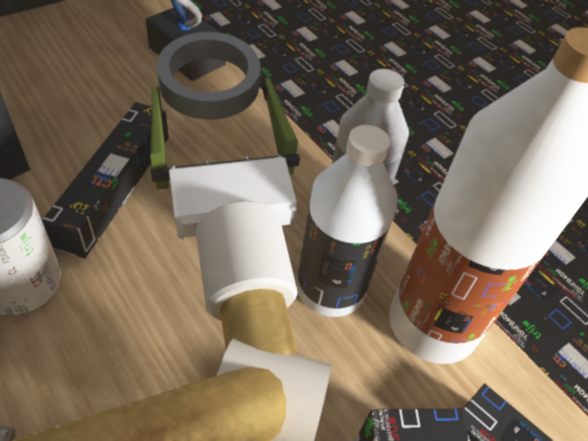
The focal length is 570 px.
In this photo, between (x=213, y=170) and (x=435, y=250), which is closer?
(x=435, y=250)

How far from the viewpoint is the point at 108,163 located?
1.924 ft

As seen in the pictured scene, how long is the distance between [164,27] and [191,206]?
0.38 metres

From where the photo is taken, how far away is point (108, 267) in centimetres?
55.9

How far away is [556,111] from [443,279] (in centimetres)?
16.1

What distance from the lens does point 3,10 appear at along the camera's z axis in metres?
0.80

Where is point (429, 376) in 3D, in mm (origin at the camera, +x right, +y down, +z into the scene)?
(122, 141, 517)

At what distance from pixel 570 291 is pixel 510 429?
1091 millimetres

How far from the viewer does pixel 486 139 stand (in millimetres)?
358

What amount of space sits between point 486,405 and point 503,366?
0.08m

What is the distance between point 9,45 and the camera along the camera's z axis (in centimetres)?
76.3

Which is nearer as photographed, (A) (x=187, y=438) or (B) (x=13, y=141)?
(A) (x=187, y=438)

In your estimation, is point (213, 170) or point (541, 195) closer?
point (541, 195)

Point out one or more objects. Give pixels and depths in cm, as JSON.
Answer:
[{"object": "bottle", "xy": [346, 225], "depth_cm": 44.0}]

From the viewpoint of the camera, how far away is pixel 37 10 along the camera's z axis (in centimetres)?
81.9

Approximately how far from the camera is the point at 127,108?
0.70 metres

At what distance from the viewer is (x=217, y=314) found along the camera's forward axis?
426mm

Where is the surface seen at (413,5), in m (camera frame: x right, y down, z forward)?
(0.460, -0.827, 2.200)
